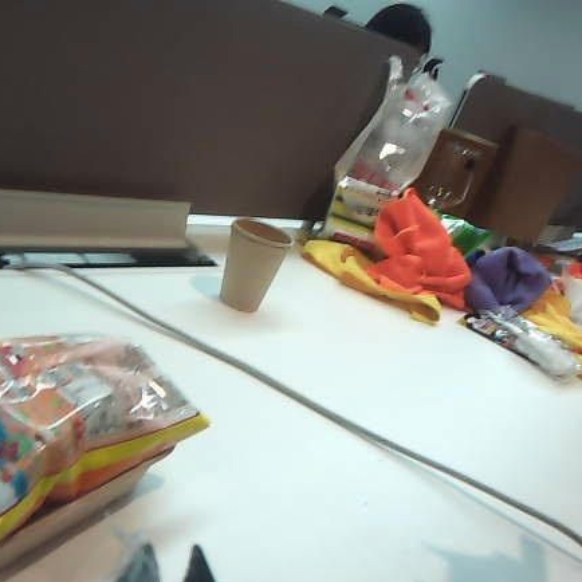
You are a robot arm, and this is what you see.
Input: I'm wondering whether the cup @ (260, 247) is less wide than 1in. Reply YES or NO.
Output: NO
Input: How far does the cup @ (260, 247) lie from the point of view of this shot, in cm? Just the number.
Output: 70.9
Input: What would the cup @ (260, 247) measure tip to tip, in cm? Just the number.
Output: 11.1
